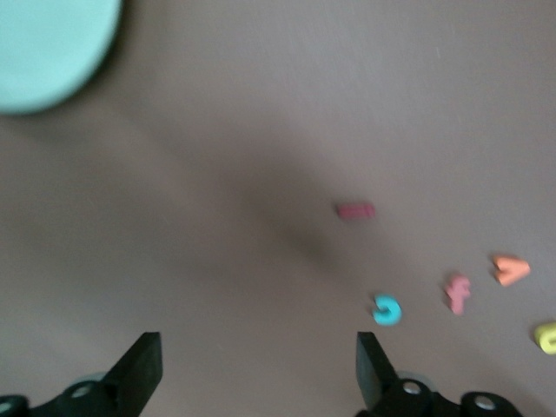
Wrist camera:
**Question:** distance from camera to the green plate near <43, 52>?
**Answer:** 0.245m

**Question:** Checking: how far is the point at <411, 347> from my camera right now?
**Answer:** 0.308m

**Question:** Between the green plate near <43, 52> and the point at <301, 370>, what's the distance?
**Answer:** 0.341m

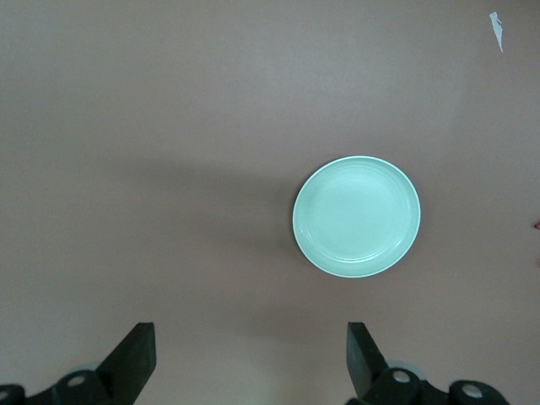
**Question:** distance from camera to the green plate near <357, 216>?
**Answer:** 0.527m

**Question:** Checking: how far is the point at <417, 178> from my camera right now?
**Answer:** 0.513m

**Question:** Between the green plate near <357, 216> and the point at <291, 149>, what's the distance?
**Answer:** 0.151m

